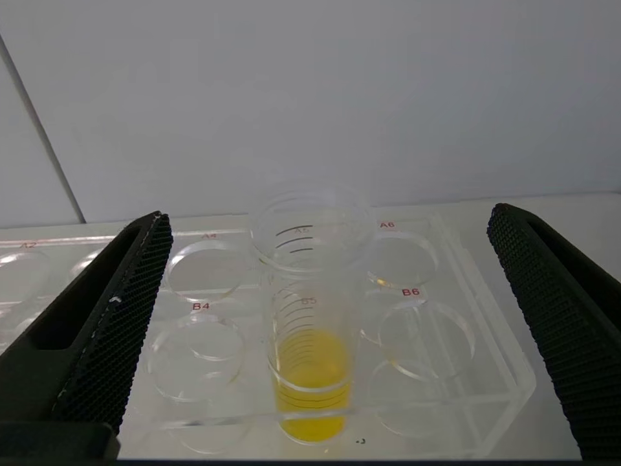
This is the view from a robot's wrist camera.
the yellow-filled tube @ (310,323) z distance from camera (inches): 6
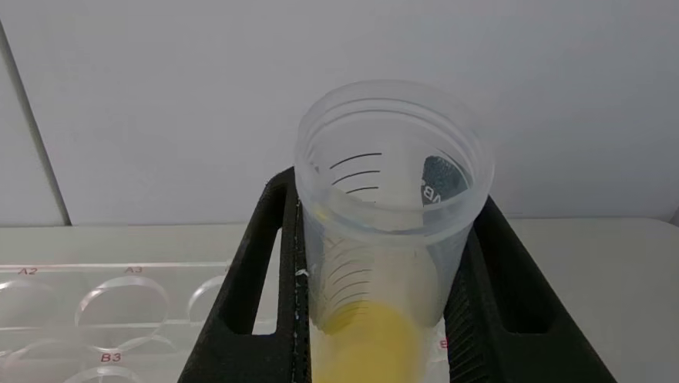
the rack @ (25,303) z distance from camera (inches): 8
